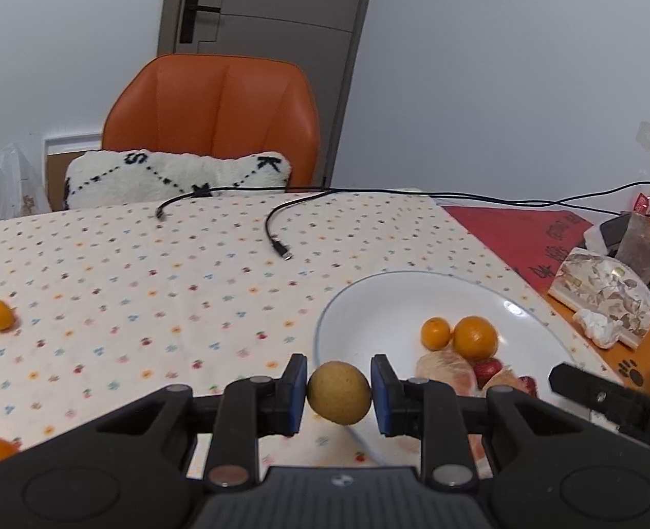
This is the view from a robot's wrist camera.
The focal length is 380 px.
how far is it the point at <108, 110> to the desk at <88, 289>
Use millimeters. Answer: That's roughly 1394 millimeters.
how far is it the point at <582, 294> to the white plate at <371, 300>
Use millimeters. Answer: That's roughly 278 millimeters.
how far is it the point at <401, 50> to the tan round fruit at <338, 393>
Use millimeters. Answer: That's roughly 1504 millimeters.
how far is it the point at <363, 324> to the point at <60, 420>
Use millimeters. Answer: That's roughly 224 millimeters.
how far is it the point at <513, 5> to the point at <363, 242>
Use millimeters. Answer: That's roughly 960 millimeters.
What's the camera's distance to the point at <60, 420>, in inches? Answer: 7.2 inches or so.
